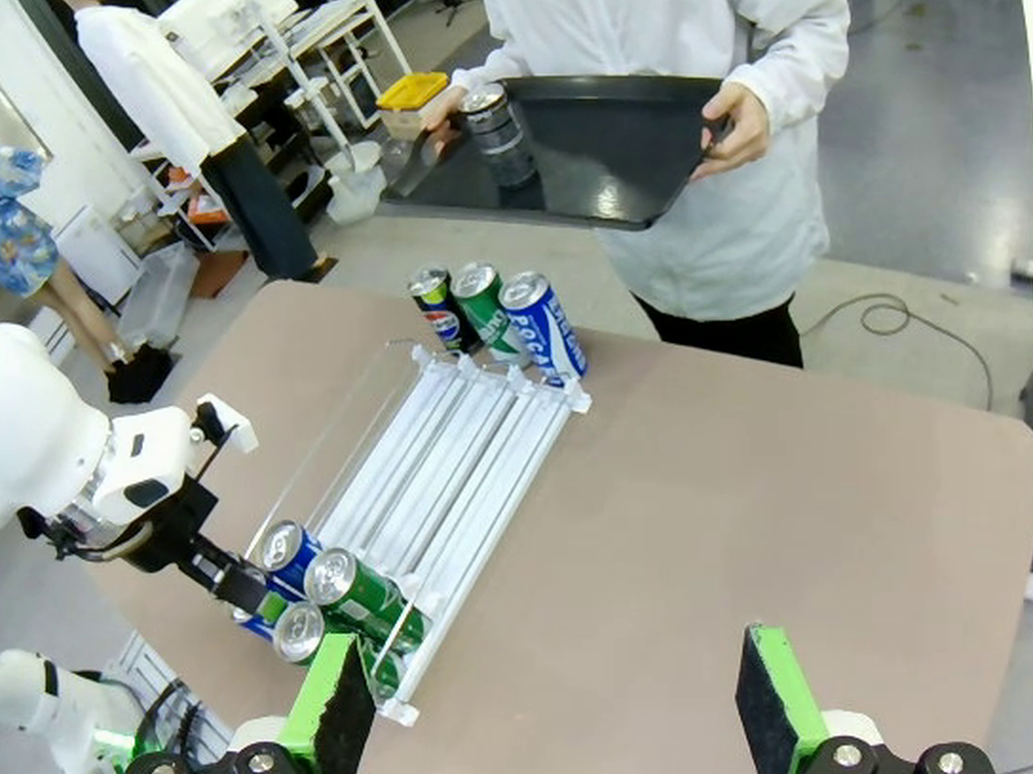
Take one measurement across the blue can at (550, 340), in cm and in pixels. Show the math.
Physical size: about 12.3 cm
Edge pixels: (516, 277), (570, 376)
Size in the image = sqrt((570 - 516)^2 + (376 - 277)^2) = 113 px
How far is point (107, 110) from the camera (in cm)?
312.9
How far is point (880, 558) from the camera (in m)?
0.522
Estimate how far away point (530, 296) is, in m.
0.674
